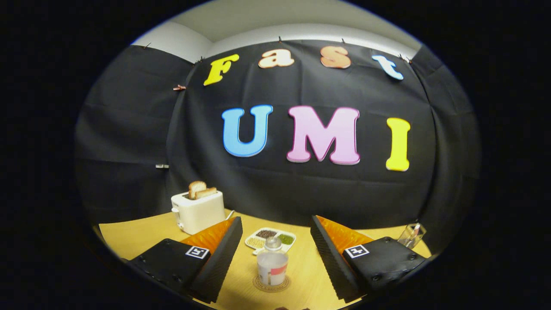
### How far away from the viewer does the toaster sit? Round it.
40 cm

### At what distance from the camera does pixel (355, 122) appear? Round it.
58 cm

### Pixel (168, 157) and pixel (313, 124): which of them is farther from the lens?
pixel (168, 157)

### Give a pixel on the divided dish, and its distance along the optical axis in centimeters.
(266, 234), 47 cm

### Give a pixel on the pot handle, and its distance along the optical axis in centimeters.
I can't spot any pot handle.

